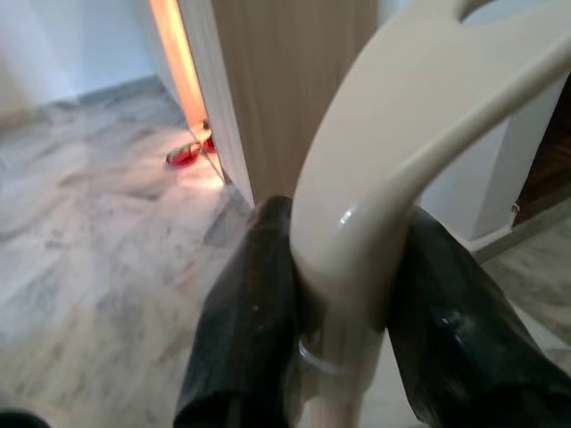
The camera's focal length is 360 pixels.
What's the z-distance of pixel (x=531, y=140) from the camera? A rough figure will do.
78cm
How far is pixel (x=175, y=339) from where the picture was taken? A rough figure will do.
94cm
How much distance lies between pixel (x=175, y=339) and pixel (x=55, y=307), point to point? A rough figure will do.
43cm
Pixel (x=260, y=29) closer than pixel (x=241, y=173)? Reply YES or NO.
YES
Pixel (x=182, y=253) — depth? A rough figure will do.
118cm
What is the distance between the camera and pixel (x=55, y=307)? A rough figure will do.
108cm
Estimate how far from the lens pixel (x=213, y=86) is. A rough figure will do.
103cm
